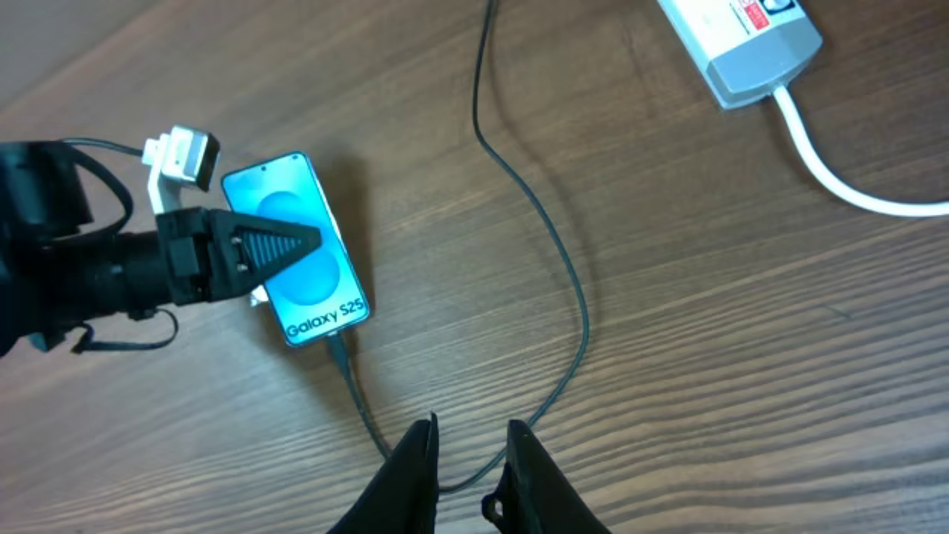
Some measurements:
With x counting up from the image's left edge, would assigning the phone at (272, 190)'s x to the charger at (752, 39) by mistake give an x that is too large or too small?
Answer:
Too small.
On a slide of this picture viewed from its printed side, which way from the charger at (752, 39) is the phone at (272, 190), right or left?
Answer:
Left.
